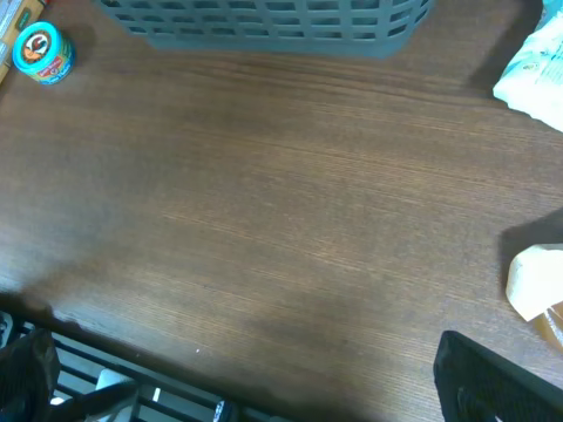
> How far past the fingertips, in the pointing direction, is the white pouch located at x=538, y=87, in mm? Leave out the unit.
258
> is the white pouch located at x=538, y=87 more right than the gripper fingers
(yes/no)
yes
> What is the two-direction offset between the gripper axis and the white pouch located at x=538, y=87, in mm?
right by 241 and up by 34
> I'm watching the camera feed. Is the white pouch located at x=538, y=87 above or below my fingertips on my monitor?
above
